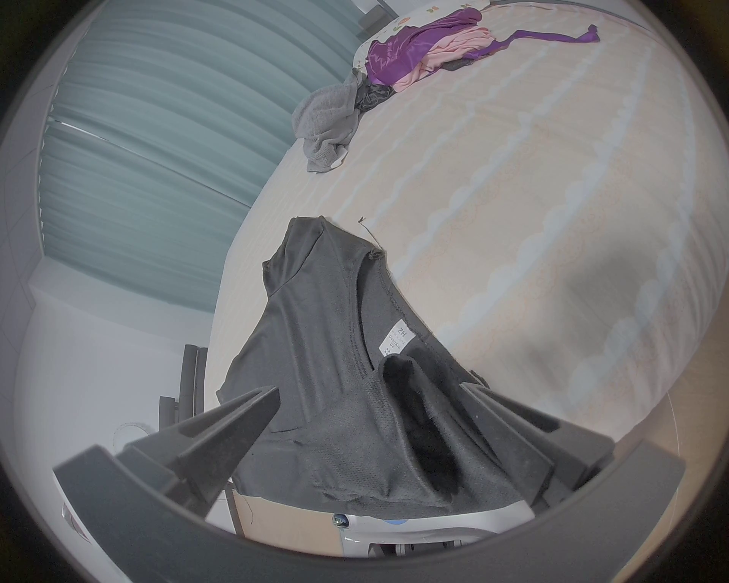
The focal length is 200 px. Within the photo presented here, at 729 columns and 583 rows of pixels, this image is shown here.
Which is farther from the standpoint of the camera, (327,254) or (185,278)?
(185,278)

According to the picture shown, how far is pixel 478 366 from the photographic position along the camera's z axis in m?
0.11

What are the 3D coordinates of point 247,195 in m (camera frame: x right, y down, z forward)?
(-0.960, -0.797, 1.382)

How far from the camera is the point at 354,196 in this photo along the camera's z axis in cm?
26.7

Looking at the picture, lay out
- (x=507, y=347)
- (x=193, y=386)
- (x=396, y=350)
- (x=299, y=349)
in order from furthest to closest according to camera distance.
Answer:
(x=193, y=386)
(x=299, y=349)
(x=396, y=350)
(x=507, y=347)

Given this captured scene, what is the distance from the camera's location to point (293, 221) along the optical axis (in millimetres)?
378

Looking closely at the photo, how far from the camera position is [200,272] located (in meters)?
1.76

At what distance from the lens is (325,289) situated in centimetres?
24.2

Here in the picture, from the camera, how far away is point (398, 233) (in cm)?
19.1

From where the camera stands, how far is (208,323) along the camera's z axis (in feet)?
6.95

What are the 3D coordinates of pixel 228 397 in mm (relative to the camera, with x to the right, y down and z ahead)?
(-350, 272, 409)

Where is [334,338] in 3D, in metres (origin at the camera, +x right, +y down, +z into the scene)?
(-0.031, 0.050, 0.204)

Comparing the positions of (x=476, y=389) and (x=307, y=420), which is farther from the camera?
(x=307, y=420)

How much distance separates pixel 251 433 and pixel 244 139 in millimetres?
1728

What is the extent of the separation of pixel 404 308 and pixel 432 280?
3.3cm

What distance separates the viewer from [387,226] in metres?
0.20

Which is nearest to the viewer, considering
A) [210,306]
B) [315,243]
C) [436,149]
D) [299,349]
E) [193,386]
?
[436,149]

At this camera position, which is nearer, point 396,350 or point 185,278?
point 396,350

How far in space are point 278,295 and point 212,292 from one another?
238.8 cm

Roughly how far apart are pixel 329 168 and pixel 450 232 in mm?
316

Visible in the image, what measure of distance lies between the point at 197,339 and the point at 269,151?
221.2 centimetres

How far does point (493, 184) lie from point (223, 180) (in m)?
1.80

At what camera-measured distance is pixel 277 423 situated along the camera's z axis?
235 mm
